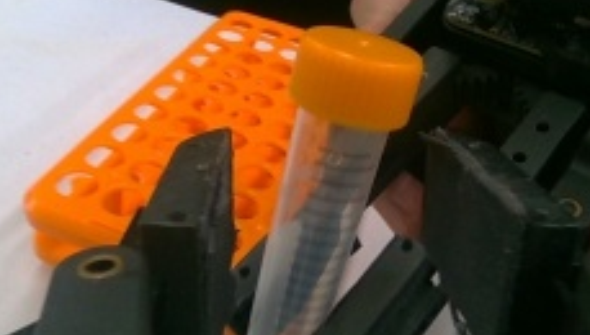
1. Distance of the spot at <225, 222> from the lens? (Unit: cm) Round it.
9 centimetres.
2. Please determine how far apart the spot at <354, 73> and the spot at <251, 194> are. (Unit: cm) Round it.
17 centimetres.
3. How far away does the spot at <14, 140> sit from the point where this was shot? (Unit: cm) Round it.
32 centimetres.
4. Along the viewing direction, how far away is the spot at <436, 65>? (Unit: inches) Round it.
6 inches.
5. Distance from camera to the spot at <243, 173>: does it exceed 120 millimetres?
Yes.
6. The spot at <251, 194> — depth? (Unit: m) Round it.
0.26 metres.
